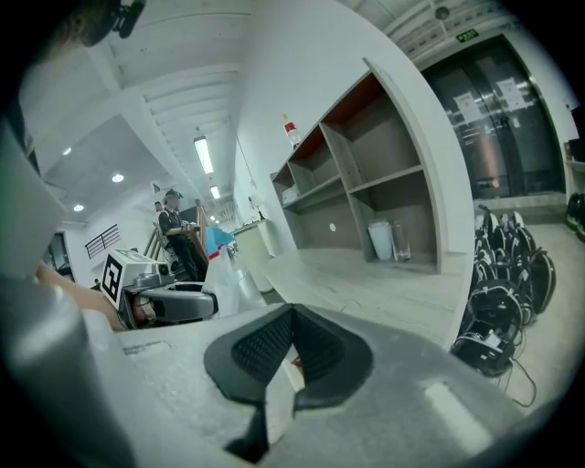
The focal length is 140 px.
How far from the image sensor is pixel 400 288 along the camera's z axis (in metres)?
0.290

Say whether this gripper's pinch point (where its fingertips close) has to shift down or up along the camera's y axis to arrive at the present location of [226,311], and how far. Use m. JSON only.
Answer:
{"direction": "down", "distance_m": 0.038}

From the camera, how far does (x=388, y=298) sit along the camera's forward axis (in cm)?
28.1

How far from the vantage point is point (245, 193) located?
2.535m

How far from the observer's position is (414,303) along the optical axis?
0.748 feet

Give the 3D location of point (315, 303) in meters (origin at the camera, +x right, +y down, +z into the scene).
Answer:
(0.065, 0.205, 0.380)

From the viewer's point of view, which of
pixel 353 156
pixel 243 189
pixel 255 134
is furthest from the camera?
pixel 243 189

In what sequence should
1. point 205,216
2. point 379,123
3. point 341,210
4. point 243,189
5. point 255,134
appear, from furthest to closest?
point 205,216 > point 243,189 > point 255,134 > point 341,210 > point 379,123

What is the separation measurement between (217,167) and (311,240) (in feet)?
11.032

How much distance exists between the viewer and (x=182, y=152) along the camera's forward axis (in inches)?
78.08

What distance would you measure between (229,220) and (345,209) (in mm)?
4199

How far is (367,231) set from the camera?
48.6 cm

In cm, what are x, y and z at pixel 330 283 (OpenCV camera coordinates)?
(12.6, 17.2, 45.1)

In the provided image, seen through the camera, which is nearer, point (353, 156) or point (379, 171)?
point (379, 171)

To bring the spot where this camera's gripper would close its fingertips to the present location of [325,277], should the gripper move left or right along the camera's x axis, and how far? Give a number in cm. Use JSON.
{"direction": "right", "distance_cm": 12.8}

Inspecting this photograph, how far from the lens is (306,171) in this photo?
735mm

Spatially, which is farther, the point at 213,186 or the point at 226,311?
the point at 213,186

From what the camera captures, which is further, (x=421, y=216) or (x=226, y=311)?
(x=421, y=216)

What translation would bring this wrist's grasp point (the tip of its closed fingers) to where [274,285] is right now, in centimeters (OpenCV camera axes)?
(-7.8, 17.7, 48.0)

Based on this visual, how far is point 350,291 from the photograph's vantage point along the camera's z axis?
372mm

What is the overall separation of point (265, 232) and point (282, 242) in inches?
23.51

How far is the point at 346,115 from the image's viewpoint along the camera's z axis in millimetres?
392

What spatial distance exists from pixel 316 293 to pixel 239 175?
2.651m

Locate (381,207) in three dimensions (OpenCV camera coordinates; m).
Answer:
(0.341, -0.104, 0.479)

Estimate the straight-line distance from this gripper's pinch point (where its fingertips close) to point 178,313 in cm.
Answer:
12.8

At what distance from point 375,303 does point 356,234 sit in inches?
15.95

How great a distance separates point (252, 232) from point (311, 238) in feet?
2.180
